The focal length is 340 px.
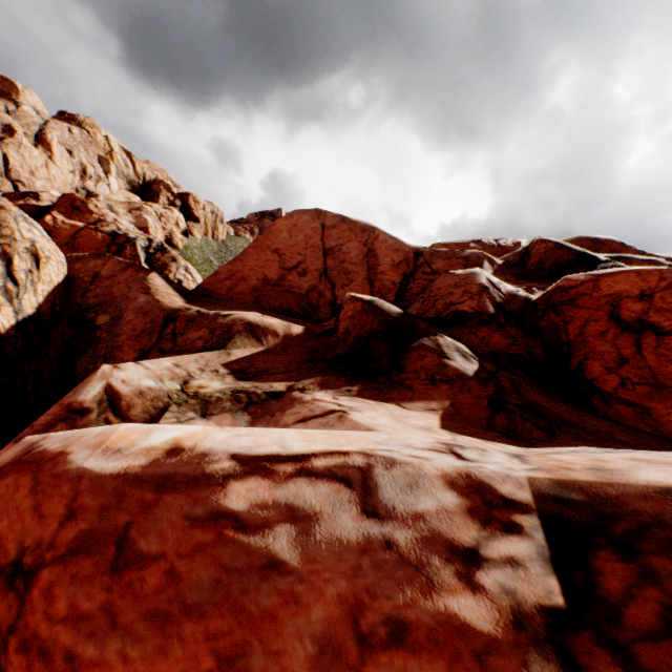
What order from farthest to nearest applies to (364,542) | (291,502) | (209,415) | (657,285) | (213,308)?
(213,308) → (657,285) → (209,415) → (291,502) → (364,542)

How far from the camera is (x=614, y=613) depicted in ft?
9.20

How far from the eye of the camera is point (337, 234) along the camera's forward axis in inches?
1043

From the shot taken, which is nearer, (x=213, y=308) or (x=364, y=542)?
(x=364, y=542)

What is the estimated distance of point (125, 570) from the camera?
9.64 feet

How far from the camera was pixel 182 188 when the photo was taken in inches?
2221

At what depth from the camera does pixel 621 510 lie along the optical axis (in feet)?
11.4

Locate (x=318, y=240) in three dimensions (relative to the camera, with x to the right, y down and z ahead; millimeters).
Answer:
(-1346, -7384, 26109)

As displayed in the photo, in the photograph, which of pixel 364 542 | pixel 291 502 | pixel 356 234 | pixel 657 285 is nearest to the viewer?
pixel 364 542

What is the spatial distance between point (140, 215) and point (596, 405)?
4393cm

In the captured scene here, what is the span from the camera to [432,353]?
36.7 feet

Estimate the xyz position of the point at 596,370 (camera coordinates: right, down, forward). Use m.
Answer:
(8.62, 1.13, 11.10)

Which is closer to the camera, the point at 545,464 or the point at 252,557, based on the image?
the point at 252,557

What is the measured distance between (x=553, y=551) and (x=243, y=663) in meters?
3.03

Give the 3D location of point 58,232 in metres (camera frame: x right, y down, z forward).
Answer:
(-18.22, -6.79, 22.05)

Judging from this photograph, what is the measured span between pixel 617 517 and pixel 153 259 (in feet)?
93.1

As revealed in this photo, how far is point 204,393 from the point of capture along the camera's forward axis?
965cm

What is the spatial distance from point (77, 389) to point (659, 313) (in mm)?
17161

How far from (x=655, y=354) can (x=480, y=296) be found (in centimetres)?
630

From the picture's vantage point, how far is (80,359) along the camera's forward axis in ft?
54.4

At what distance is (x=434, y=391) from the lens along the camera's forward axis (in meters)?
9.90

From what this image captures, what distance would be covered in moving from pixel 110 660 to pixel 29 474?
1.97m

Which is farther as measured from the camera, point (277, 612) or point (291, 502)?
point (291, 502)
